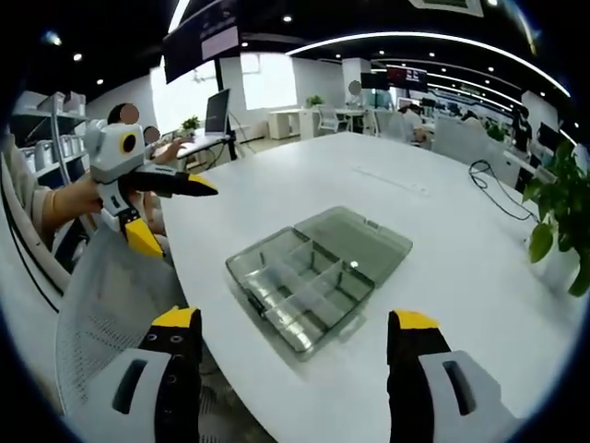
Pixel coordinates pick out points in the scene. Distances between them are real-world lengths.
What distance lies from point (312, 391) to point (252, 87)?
543.0 cm

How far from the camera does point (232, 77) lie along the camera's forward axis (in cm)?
360.8

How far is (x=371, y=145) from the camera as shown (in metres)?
0.88

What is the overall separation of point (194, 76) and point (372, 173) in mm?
4923

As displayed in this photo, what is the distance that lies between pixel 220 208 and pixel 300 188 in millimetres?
217

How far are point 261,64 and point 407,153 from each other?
5092mm

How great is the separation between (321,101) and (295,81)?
1675 mm

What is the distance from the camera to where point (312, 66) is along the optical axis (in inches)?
171.32

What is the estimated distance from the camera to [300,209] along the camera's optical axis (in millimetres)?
432

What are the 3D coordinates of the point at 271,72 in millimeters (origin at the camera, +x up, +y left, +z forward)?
(4080, 640, 3988)

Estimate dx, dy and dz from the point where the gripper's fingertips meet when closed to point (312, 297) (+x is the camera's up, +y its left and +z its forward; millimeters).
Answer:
(-23, -16, 93)

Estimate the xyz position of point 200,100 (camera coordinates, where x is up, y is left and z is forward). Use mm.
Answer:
(2931, 2215, 3461)

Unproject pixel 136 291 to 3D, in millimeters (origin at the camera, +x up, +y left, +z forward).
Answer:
(-92, 224, 196)

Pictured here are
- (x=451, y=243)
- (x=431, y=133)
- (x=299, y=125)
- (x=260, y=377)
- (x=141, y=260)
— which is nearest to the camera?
(x=260, y=377)

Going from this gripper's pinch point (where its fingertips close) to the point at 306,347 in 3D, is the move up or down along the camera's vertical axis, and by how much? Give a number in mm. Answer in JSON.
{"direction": "down", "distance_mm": 48}

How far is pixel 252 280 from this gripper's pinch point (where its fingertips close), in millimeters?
111

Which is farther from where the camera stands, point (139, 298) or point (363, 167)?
point (363, 167)

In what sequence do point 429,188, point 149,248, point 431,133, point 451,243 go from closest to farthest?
1. point 149,248
2. point 451,243
3. point 429,188
4. point 431,133

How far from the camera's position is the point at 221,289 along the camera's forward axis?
0.27 metres

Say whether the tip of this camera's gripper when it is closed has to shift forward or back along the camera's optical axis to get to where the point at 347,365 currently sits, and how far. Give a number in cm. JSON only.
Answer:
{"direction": "forward", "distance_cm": 4.3}

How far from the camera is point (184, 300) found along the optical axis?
0.28 m

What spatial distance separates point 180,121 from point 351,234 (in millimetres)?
4803

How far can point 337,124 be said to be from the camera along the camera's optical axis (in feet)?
10.31

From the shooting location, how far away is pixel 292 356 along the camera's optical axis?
18.4 cm

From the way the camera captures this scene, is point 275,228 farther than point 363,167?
No

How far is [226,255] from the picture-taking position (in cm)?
32.9

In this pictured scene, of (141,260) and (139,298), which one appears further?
(141,260)
